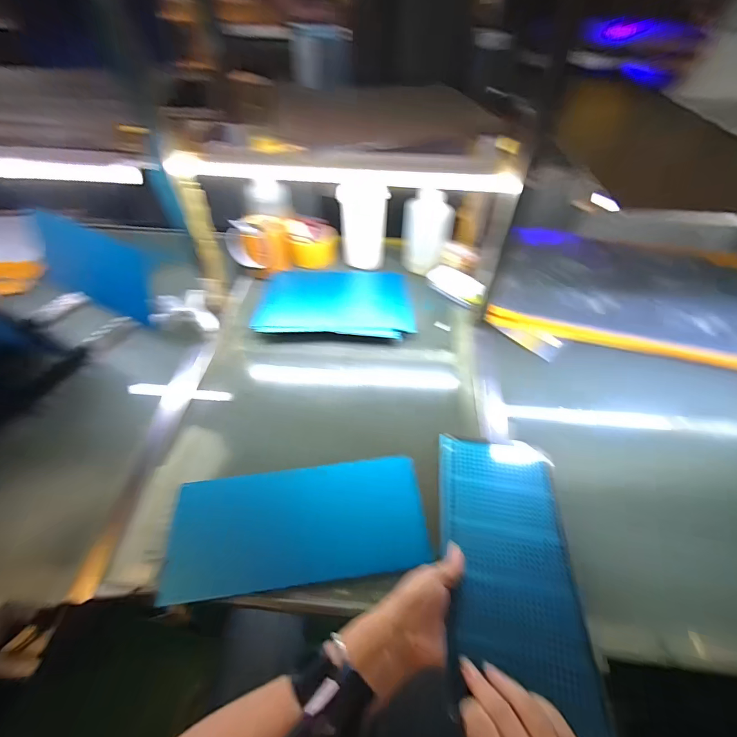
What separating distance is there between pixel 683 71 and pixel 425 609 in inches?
67.25

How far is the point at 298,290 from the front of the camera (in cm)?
79.6

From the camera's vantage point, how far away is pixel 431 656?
0.341 meters

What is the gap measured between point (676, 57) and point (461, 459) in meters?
1.519

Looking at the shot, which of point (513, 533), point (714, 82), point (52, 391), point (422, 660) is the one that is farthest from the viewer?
point (714, 82)

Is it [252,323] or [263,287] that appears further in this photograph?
[263,287]

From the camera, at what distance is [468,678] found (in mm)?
335

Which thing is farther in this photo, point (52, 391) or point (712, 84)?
point (712, 84)

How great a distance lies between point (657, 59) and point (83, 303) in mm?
1779

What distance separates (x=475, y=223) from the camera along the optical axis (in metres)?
0.834

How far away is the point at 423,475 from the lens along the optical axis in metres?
0.536

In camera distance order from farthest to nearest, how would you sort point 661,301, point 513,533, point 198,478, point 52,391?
point 661,301 > point 52,391 > point 198,478 > point 513,533

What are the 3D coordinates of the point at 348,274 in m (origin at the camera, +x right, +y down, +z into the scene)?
(-0.043, -0.207, 0.837)

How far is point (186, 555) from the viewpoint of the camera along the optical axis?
454 millimetres

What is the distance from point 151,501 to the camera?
493 millimetres

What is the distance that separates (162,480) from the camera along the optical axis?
512 mm

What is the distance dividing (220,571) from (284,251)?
58.9cm

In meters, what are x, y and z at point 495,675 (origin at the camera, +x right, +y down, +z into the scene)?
(0.112, 0.271, 0.335)

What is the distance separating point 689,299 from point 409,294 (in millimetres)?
563

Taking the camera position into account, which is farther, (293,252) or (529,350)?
(293,252)

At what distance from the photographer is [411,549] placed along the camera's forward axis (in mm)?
474

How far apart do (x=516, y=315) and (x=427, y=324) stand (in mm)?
168

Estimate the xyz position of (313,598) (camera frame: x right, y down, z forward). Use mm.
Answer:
(-64, 265, 438)
